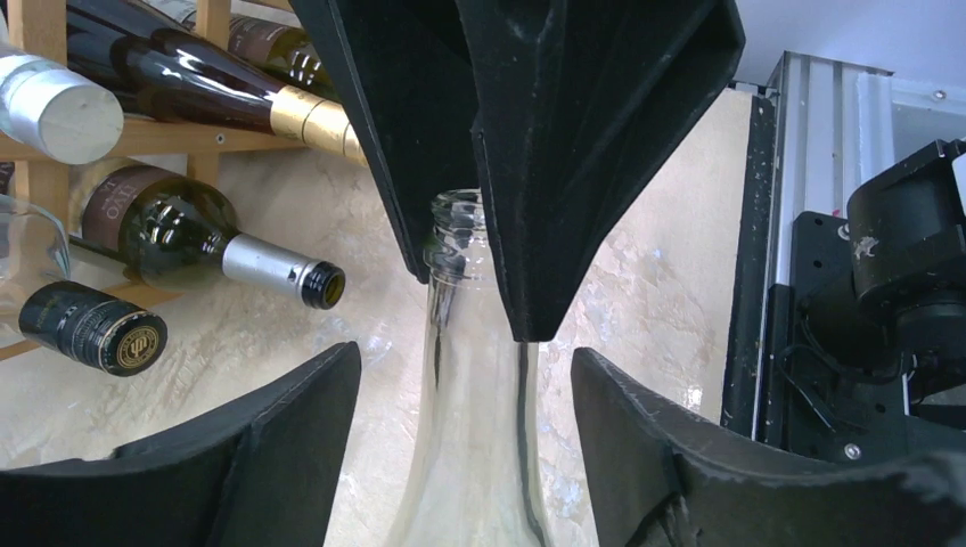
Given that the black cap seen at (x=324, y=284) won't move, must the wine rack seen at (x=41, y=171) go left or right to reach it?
right

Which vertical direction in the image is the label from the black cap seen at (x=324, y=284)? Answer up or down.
up

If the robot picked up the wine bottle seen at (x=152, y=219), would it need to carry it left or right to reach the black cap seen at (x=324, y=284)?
right

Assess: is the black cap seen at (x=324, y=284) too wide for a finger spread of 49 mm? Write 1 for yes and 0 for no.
0

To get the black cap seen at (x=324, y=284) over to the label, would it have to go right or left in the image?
left

